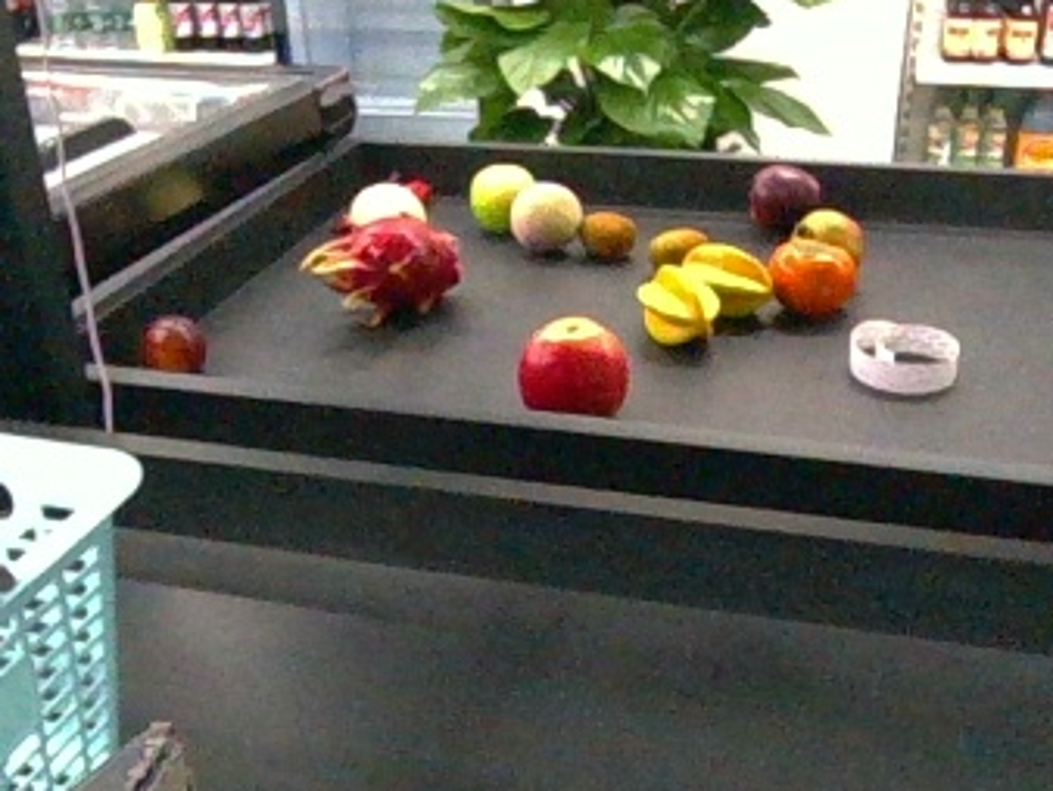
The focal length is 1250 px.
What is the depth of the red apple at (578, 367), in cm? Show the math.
Real span ~ 9.7 cm
Endpoints: (518, 367), (630, 367)
Span in the image = 630 - 518 = 112 px
Depth = focal length * real span / span in the image = 1250 * 9.7 / 112 = 108.3 cm
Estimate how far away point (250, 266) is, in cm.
140.8
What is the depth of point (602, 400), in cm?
107.1
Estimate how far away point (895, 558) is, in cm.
78.2
